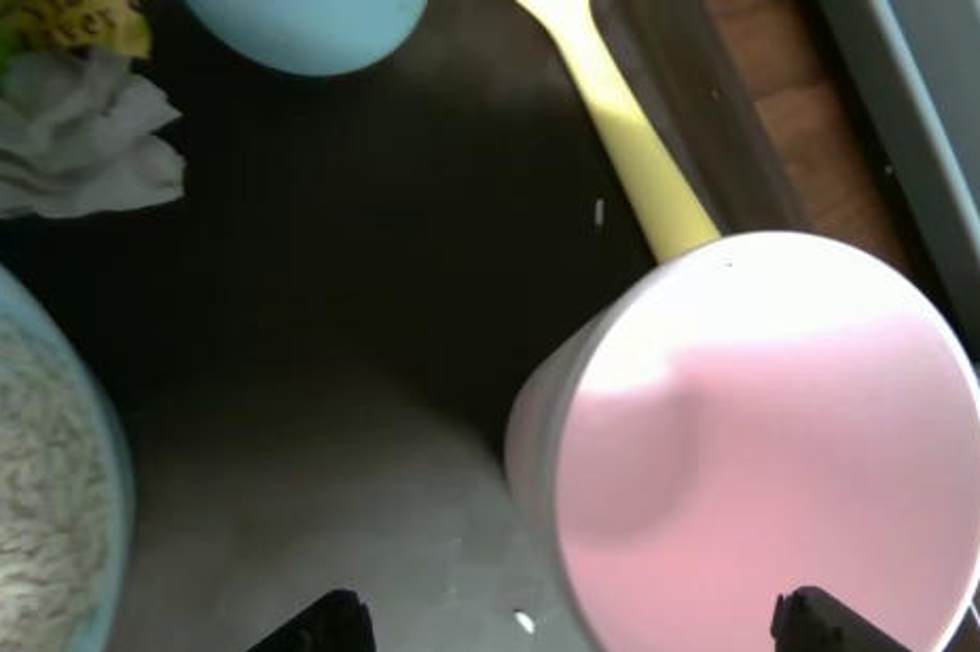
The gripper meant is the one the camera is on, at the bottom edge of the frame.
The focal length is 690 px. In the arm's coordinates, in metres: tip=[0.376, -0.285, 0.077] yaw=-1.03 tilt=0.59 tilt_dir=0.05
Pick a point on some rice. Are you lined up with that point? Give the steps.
Rice: at (1, 506)
Spot straight below the gripper: (560, 625)
Error right in the picture ≈ -0.094 m
Error up in the picture ≈ 0.011 m
Picture right, in the arm's axes = (cos(yaw), sin(yaw)) = (cos(-1.03), sin(-1.03)) = (0.515, -0.857)
Picture up, in the arm's axes = (-sin(yaw), cos(yaw)) = (0.857, 0.515)
Move = error right · picture right + error up · picture up = -0.094 · (0.515, -0.857) + 0.011 · (0.857, 0.515) = (-0.039, 0.086) m
New position = tip + move = (0.376, -0.285) + (-0.039, 0.086) = (0.337, -0.199) m
Distance to move = √((-0.039)² + 0.086²) = 0.094 m
Lined up (within 0.02 m)? 0.094 ≥ 0.02, so no
